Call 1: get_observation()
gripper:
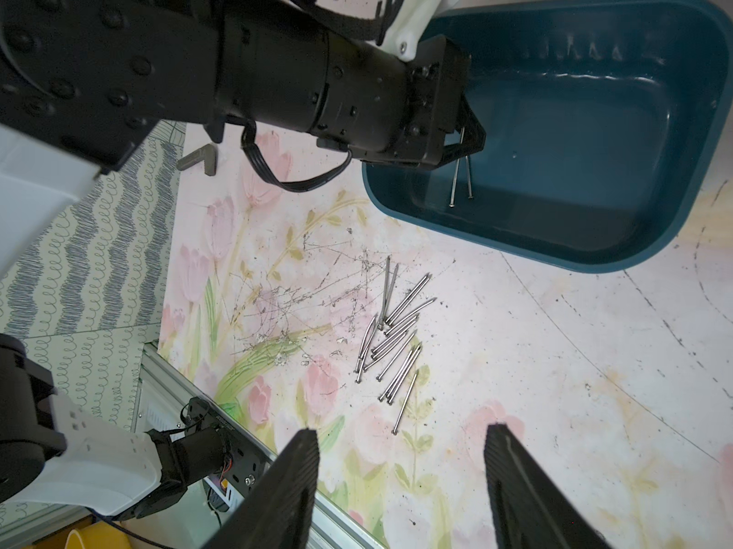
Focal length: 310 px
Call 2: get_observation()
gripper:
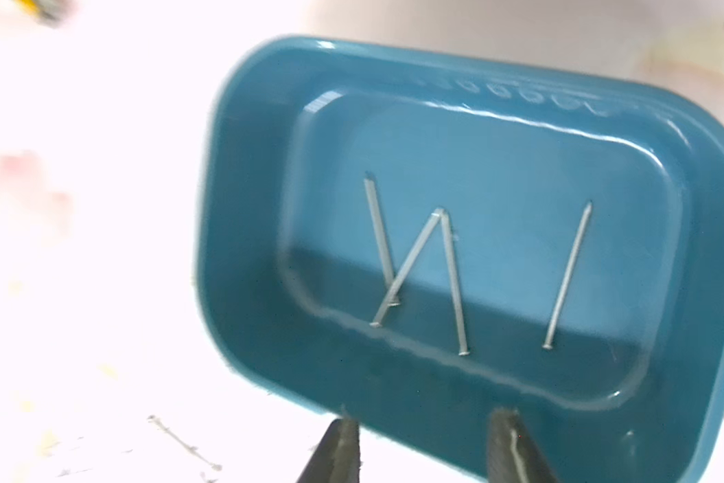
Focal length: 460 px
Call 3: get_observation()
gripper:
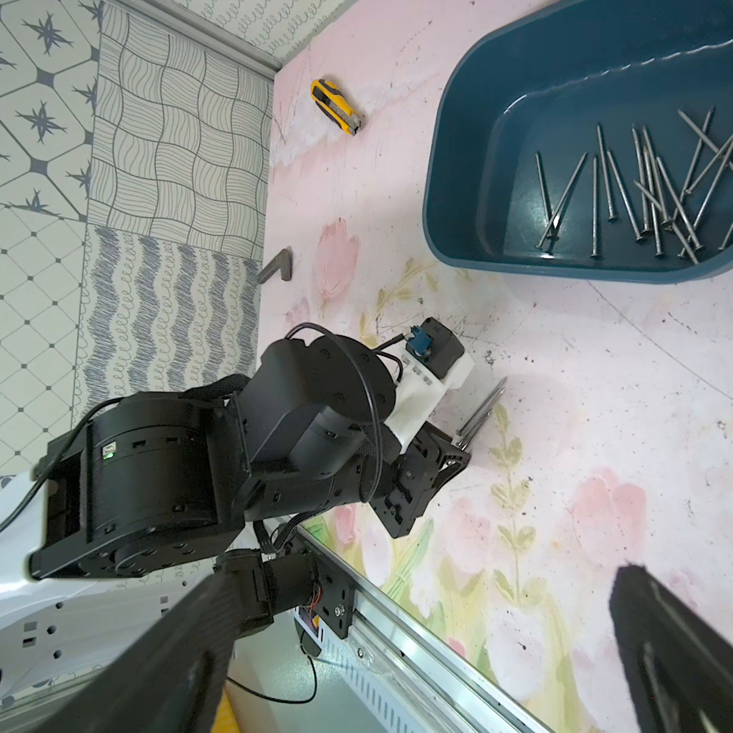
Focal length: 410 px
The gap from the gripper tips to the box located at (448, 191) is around 329 millimeters.
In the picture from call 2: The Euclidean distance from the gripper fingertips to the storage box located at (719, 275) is 140 millimeters.
